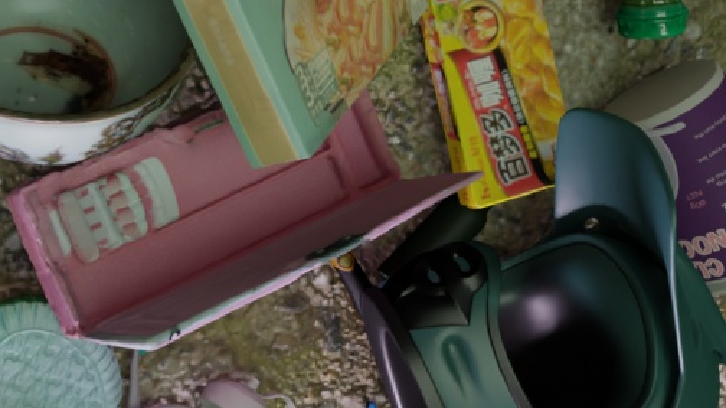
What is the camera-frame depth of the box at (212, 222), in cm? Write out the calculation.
Edge pixels: (42, 292), (381, 125)
True span across the view: about 20.7 cm
Span in the image = sqrt((381 - 42)^2 + (292 - 125)^2) = 378 px
Focal length: about 1320 px
Distance from the camera = focal length * true span / span in the image = 1320 * 20.7 / 378 = 72.3 cm
